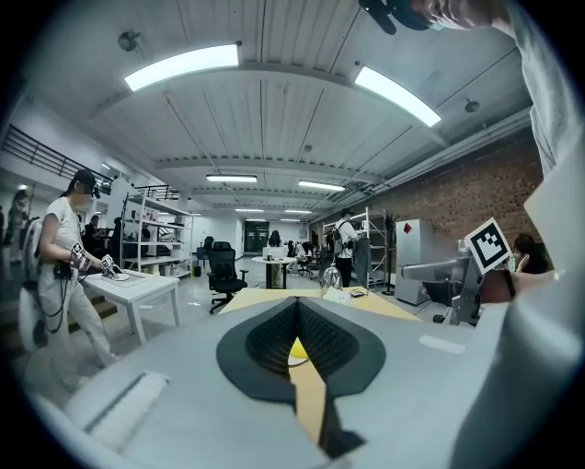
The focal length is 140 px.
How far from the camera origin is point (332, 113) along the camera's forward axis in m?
1.49

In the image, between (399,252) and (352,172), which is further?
(352,172)

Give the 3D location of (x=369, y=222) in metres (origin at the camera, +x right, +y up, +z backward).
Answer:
(1.854, 0.283, -3.076)

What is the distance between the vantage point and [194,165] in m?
2.41

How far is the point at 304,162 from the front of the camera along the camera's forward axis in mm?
2801

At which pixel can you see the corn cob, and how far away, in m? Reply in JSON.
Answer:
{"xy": [296, 348], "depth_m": 0.388}

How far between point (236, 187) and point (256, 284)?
3027mm

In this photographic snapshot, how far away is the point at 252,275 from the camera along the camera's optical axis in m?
4.22

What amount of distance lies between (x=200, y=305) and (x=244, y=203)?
13.045ft

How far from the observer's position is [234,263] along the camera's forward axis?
236.4 centimetres

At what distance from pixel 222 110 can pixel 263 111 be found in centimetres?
57.3

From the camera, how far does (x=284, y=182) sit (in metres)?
3.89

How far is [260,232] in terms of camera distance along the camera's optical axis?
5.42 metres

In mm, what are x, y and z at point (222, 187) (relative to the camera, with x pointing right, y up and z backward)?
(-2297, 1523, -4099)

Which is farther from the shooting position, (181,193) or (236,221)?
(236,221)

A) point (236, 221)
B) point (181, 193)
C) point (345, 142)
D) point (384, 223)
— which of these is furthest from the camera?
point (236, 221)

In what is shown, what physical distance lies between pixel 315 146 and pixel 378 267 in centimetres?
318.4

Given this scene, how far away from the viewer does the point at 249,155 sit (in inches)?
98.51
